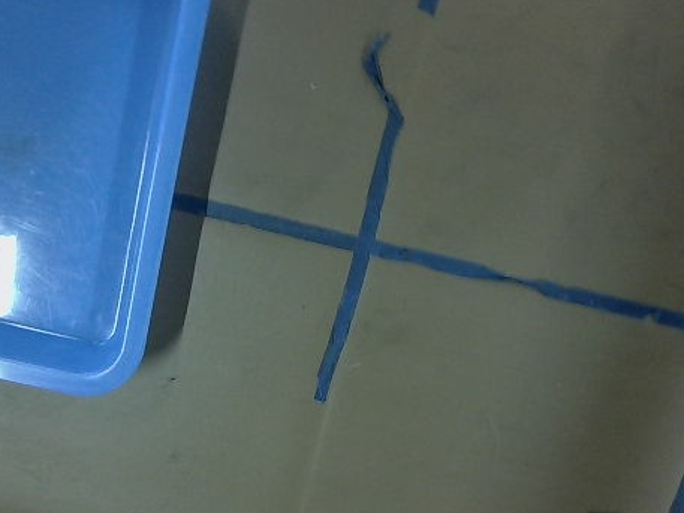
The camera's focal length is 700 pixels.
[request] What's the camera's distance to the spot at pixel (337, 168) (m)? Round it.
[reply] 0.40 metres
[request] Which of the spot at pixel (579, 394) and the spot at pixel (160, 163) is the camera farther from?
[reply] The spot at pixel (579, 394)
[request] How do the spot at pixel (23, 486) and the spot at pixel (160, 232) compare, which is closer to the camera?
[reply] The spot at pixel (160, 232)
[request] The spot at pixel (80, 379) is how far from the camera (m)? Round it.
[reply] 0.39 metres
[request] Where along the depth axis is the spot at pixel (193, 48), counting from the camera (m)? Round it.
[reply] 0.36 metres
